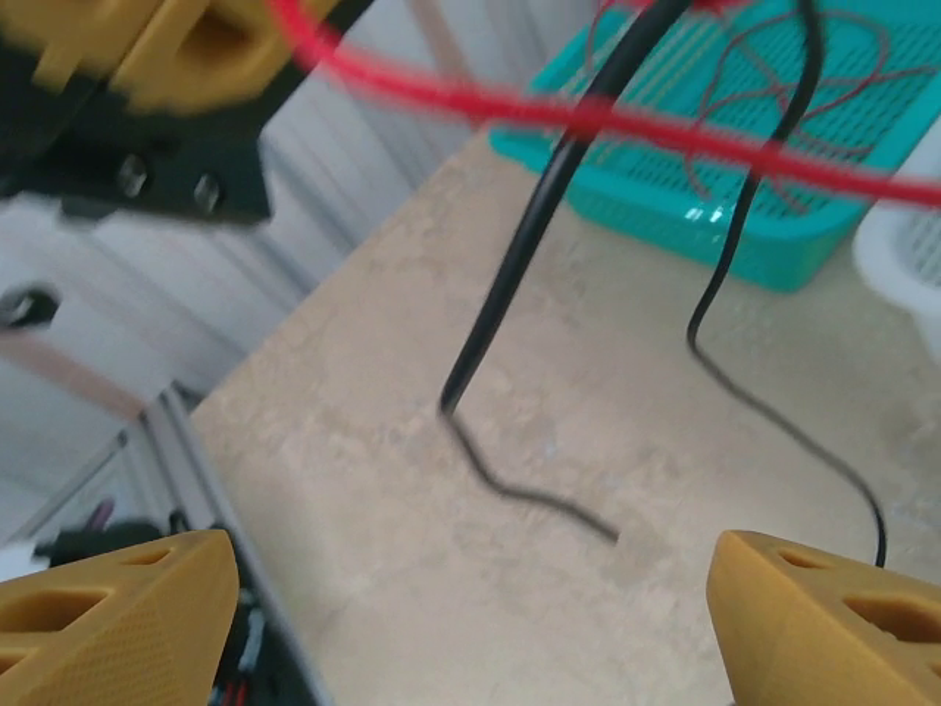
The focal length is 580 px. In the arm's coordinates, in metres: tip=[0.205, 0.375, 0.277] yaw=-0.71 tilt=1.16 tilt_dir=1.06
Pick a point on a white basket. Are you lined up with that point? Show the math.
White basket: at (897, 246)
Where the gripper would land if it went straight down: below the image
Error right in the image ≈ 0.140 m
Error up in the image ≈ 0.168 m
Image right, in the arm's axes = (cos(yaw), sin(yaw)) = (cos(-0.71), sin(-0.71)) = (0.758, -0.652)
Image up, in the arm's axes = (-sin(yaw), cos(yaw)) = (0.652, 0.758)
Move = error right × image right + error up × image up = 0.140 × (0.758, -0.652) + 0.168 × (0.652, 0.758) = (0.216, 0.036) m
New position = tip + move = (0.205, 0.375) + (0.216, 0.036) = (0.421, 0.411) m
Distance to move = √(0.216² + 0.036²) = 0.219 m
Lined up (within 0.02 m)? 0.219 ≥ 0.02, so no
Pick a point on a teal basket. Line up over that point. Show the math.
Teal basket: at (632, 187)
Where the gripper would land if it went straight down: below the image
Error right in the image ≈ 0.036 m
Error up in the image ≈ 0.256 m
Image right, in the arm's axes = (cos(yaw), sin(yaw)) = (cos(-0.71), sin(-0.71)) = (0.758, -0.652)
Image up, in the arm's axes = (-sin(yaw), cos(yaw)) = (0.652, 0.758)
Move = error right × image right + error up × image up = 0.036 × (0.758, -0.652) + 0.256 × (0.652, 0.758) = (0.194, 0.171) m
New position = tip + move = (0.205, 0.375) + (0.194, 0.171) = (0.399, 0.546) m
Distance to move = √(0.194² + 0.171²) = 0.259 m
Lined up before moving (within 0.02 m)? 0.259 ≥ 0.02, so no
